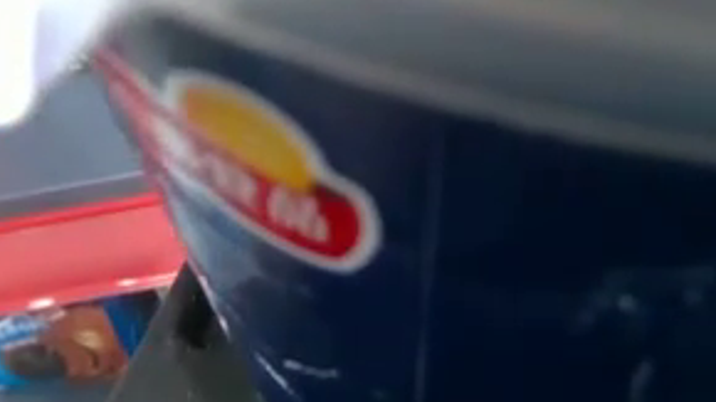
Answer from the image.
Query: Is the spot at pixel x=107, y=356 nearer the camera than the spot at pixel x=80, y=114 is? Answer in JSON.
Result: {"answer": false}
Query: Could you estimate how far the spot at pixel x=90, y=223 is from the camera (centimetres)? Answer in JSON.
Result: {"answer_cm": 31.0}
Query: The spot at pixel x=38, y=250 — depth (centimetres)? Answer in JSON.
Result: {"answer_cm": 31.2}
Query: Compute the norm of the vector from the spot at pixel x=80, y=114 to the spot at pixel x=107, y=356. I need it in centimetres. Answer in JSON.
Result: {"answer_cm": 35.9}
